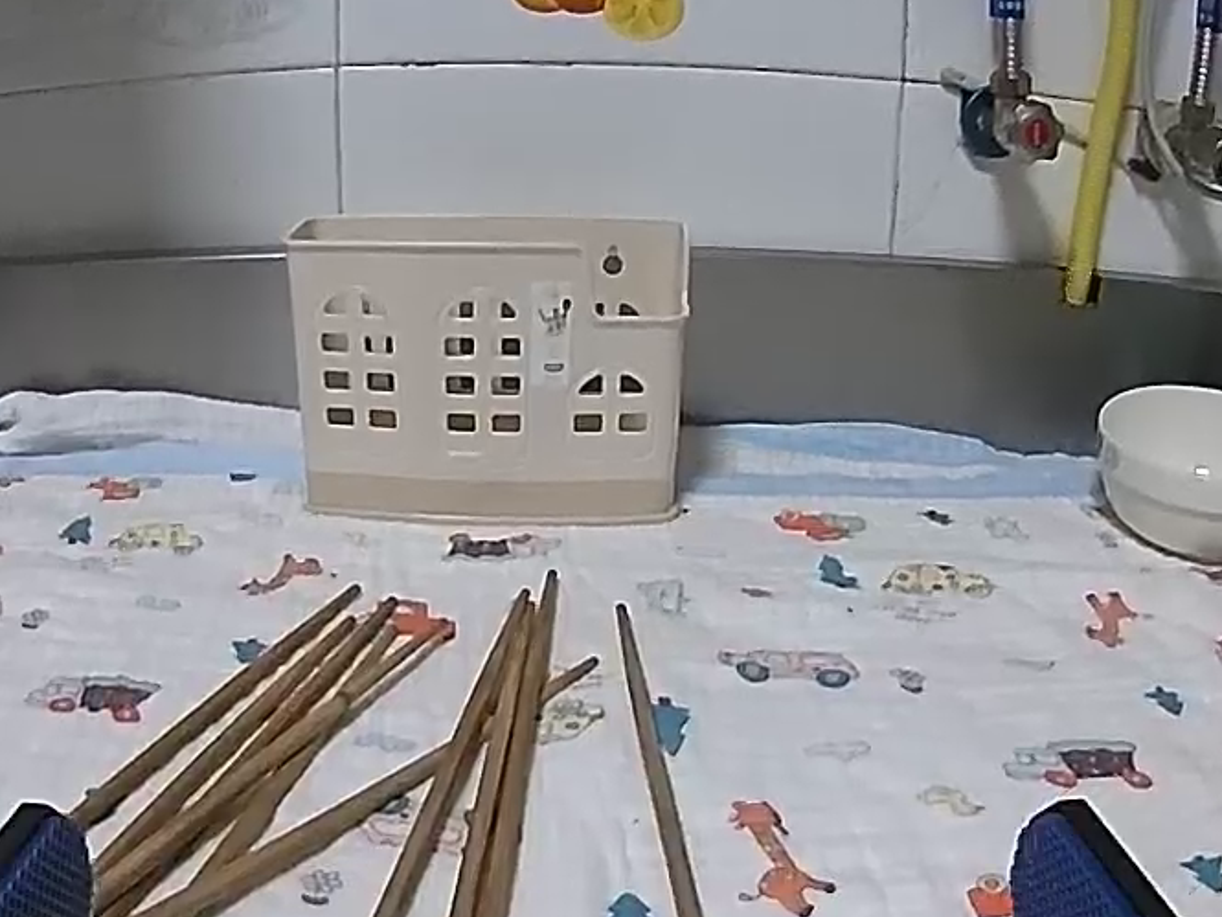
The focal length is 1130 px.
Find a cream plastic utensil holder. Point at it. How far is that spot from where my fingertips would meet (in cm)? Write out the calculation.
Where the fingertips would meet: at (550, 809), depth: about 12.9 cm
Cream plastic utensil holder: at (487, 370), depth: about 54.1 cm
Ahead = object depth - fingertip depth = 54.1 - 12.9 = 41.2 cm
Right of the fingertips: about -2.6 cm
Down from the fingertips: about -9.7 cm
Straight-line distance = sqrt(ahead^2 + right^2 + down^2) = sqrt(41.2^2 + (-2.6)^2 + (-9.7)^2) = 42.4 cm
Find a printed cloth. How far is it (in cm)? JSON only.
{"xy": [906, 653], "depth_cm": 45.8}
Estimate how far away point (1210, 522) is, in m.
0.51
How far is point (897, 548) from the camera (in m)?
0.54
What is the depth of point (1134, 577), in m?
0.51
